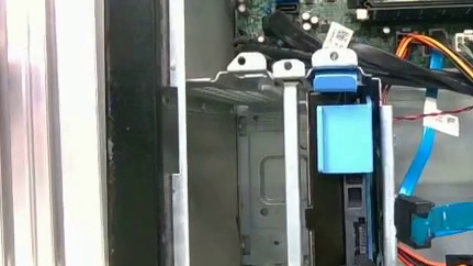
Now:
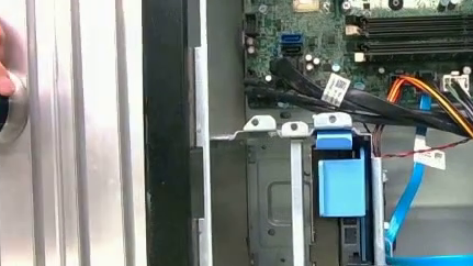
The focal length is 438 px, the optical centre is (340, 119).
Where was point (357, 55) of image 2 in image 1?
[359, 12]
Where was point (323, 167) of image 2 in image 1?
[322, 113]
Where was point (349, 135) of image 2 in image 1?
[354, 75]
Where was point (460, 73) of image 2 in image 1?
out of view
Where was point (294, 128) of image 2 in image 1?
[288, 67]
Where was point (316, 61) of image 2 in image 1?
[314, 20]
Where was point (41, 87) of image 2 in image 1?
[10, 54]
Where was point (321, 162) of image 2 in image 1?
[319, 107]
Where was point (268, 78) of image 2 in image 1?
[260, 39]
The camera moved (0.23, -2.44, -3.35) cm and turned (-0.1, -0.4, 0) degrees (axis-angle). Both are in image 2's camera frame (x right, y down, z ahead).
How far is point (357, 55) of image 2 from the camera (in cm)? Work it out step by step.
Same point in image 1: (359, 12)
Lens distortion: small
With the camera's turn undone = (359, 12) rotated by (0.1, 0.4, 0) degrees = (362, 11)
Shift in y = 11 - 55 = -44 px
Pixels from centre = 11 - 119 = -108 px
Depth = (focal length · move down - pixels from centre · move ahead) / shift = (438 · (-2.44) - (-108) · (-3.35)) / (-44) = (-1068.72 - 361.8) / (-44) = -1430.52 / (-44) = 32.5 cm
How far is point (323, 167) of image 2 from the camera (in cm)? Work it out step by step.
Same point in image 1: (322, 113)
Lens distortion: small
With the camera's turn undone = (322, 113) rotated by (0.1, 0.4, 0) degrees = (325, 112)
Shift in y = 112 - 167 = -55 px
Pixels from centre = 112 - 119 = -7 px
Depth = (focal length · move down - pixels from centre · move ahead) / shift = (438 · (-2.44) - (-7) · (-3.35)) / (-55) = (-1068.72 - 23.45) / (-55) = -1092.17 / (-55) = 19.9 cm
